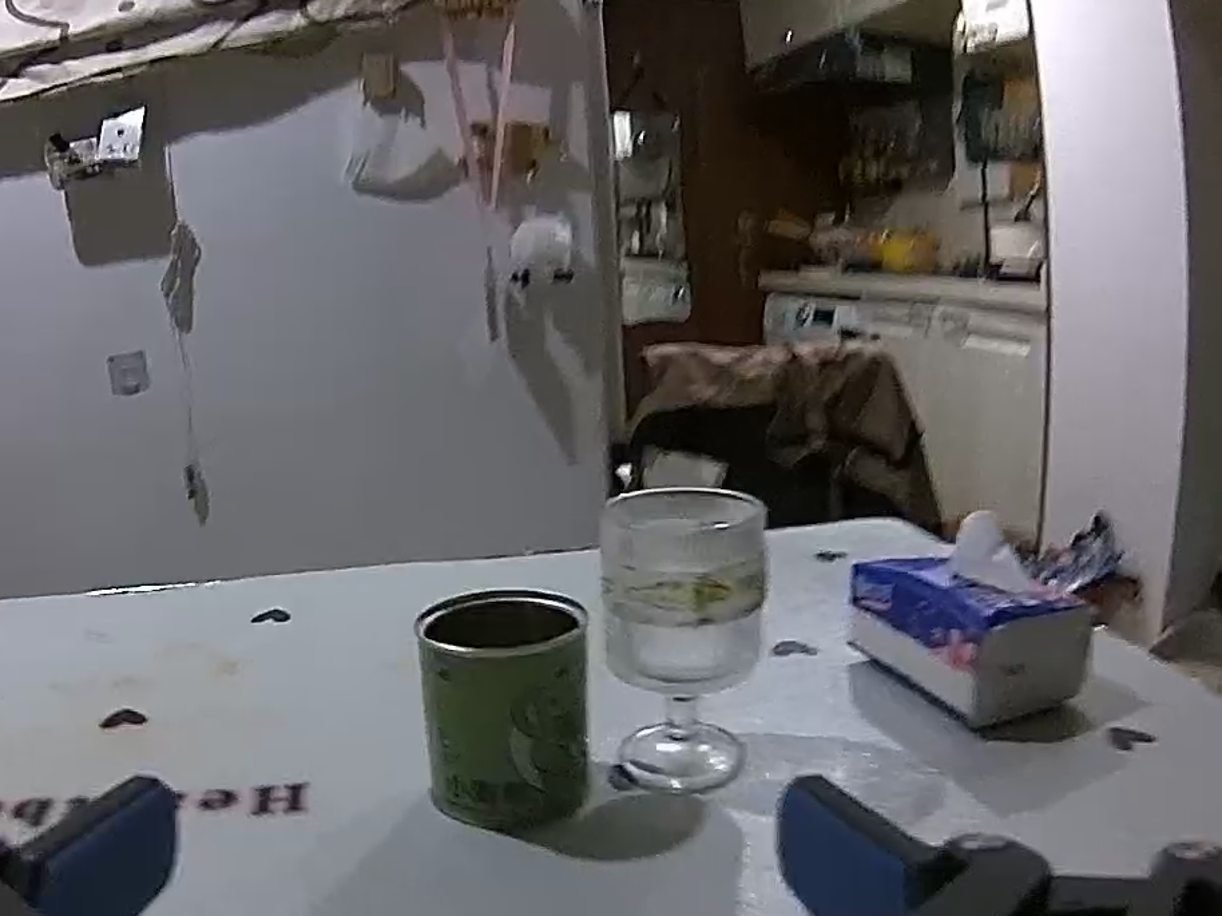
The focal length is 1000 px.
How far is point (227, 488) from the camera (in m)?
1.34
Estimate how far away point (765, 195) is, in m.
3.39
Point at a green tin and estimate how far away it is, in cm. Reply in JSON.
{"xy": [504, 712], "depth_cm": 39.5}
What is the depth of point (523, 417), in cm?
136.8
